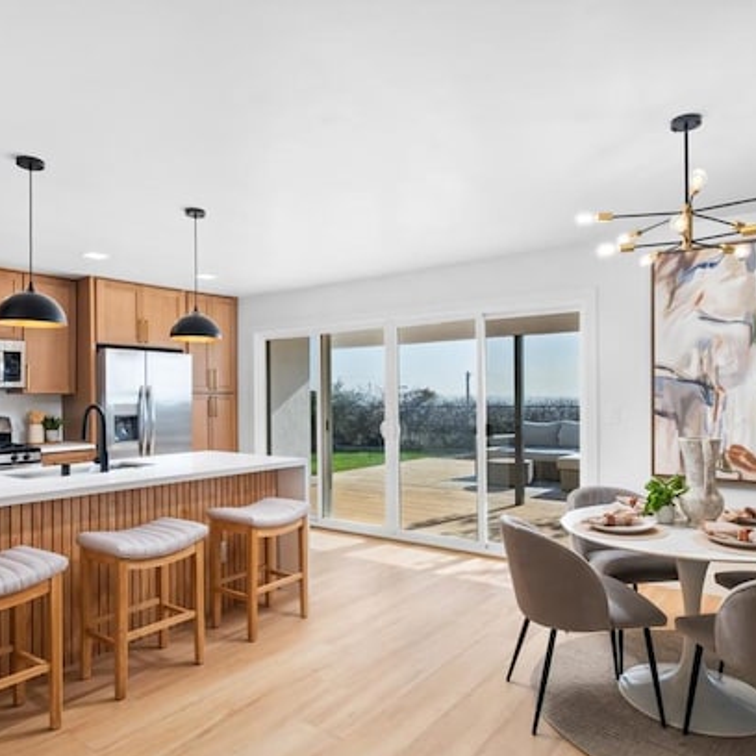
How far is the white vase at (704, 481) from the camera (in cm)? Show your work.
Edge pixels: (700, 437), (702, 525)
True size ~ 36.8 cm
Size in pixels = sqrt((702 - 700)**2 + (525 - 437)**2) = 88 px
Focal length ~ 610 px
Distance from the camera = focal length * true size / size in pixels = 610 * 36.8 / 88 = 255.1 cm
